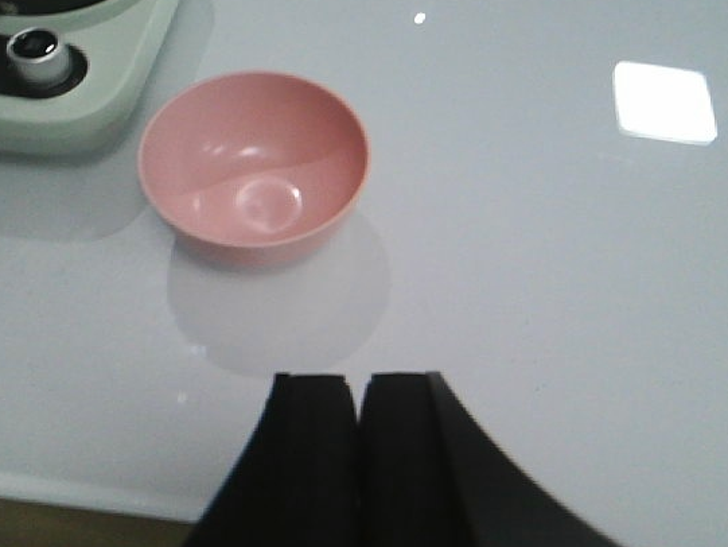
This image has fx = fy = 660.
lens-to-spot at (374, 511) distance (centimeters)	8.1
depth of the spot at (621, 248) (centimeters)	44.4
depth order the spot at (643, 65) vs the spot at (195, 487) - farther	spot at (643, 65)
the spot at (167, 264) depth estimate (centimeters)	40.8
